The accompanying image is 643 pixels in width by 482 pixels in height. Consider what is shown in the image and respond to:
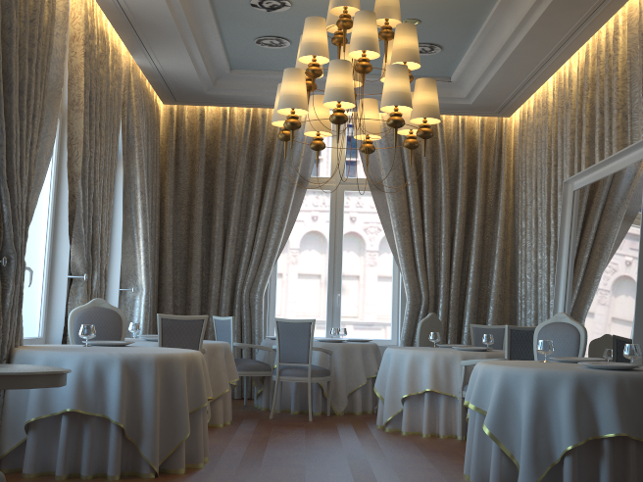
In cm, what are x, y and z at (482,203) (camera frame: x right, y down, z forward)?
(227, -53, 1221)

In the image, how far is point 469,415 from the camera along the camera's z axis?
6.40 meters

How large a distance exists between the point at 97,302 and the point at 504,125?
22.6 ft

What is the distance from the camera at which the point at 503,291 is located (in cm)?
1208

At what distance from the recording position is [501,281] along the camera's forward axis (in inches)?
475

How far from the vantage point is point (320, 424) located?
931cm

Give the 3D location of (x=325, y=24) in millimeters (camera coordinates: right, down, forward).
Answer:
(37, -1806, 7154)

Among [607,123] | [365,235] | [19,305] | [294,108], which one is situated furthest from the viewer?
[365,235]

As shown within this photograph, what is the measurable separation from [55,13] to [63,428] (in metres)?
3.51

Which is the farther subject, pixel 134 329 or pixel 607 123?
pixel 134 329

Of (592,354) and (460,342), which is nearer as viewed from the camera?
(592,354)

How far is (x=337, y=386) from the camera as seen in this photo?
10335mm

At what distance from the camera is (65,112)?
867cm

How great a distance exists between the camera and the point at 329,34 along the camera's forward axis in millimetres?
9792

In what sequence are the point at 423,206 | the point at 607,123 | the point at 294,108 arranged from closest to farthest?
1. the point at 294,108
2. the point at 607,123
3. the point at 423,206

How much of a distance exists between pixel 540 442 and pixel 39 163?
4432 mm

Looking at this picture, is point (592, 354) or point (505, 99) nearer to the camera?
point (592, 354)

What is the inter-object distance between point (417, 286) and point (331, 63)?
227 inches

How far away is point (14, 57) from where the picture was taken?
613cm

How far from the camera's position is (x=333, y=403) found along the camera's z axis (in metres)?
10.3

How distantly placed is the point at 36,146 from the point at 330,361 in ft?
14.7

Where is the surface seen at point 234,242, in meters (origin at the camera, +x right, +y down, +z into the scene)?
(-1.20, 0.02, 12.06)

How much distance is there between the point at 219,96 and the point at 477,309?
15.1ft
